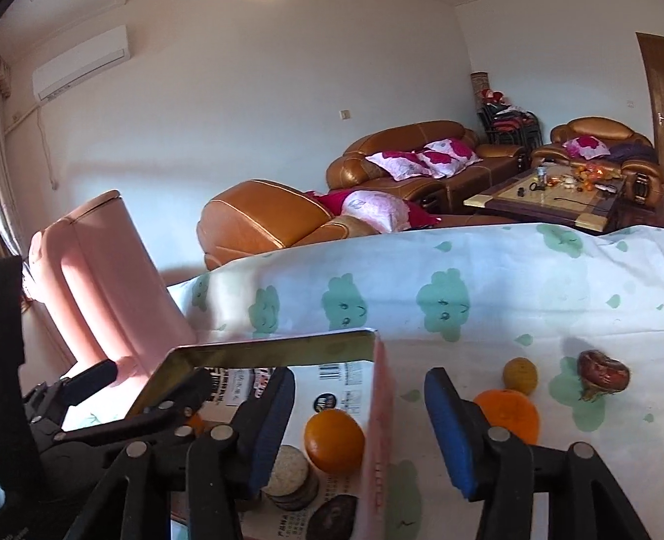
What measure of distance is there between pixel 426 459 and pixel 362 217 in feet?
3.95

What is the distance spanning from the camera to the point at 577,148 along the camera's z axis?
223.2 centimetres

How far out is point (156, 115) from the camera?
1773 mm

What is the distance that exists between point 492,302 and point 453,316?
3.6 cm

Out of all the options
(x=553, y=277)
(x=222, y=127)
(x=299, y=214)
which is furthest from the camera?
(x=222, y=127)

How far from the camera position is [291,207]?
1205mm

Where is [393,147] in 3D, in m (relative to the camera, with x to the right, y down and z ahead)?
(0.544, -1.128, 2.589)

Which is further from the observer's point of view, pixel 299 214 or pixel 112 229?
pixel 299 214

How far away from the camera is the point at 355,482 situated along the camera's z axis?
5.77 inches

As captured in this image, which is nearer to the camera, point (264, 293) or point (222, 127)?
point (264, 293)

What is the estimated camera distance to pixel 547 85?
266.7 centimetres

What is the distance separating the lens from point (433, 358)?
0.723 ft

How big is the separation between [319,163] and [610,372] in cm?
270.2

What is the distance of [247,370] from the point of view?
25.6 centimetres

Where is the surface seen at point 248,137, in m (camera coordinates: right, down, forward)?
(-0.685, -1.067, 2.216)

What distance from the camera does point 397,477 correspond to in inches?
5.63

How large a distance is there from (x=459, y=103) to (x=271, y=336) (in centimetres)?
421.3

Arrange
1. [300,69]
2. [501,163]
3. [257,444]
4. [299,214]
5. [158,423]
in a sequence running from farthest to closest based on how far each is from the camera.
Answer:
1. [501,163]
2. [300,69]
3. [299,214]
4. [158,423]
5. [257,444]

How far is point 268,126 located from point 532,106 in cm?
341.8

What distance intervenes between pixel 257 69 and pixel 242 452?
2.74 meters

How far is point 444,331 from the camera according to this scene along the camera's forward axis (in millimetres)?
237

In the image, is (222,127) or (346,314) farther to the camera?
(222,127)

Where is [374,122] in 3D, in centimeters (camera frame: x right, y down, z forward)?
(40.4, -150.4, 279.7)
